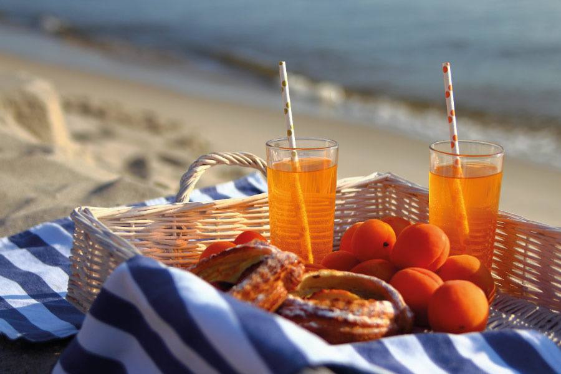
For a two-finger grasp, how wide is the ripe apricot seen at (458, 308)? Tell me briefly.
Somewhere near 4.5 cm.
For a two-finger grasp, how wide is the paper drinking straw seen at (295, 162)? Tell me briefly.
Somewhere near 0.7 cm.
For a two-finger grasp, how wide is the glass of orange juice seen at (466, 195)? Tell me briefly.
Somewhere near 6.2 cm.
For a two-finger grasp, how wide is the orange juice seen at (313, 199)? Tell me briefly.
Somewhere near 5.7 cm.
Can you measure the orange juice seen at (313, 199) to the paper drinking straw seen at (295, 162)? Tell me briefly.
Just about 3.9 cm.
Compare the depth of the orange juice seen at (313, 199) and the ripe apricot seen at (458, 308). Which is farther? Tell me briefly.
It's the orange juice.
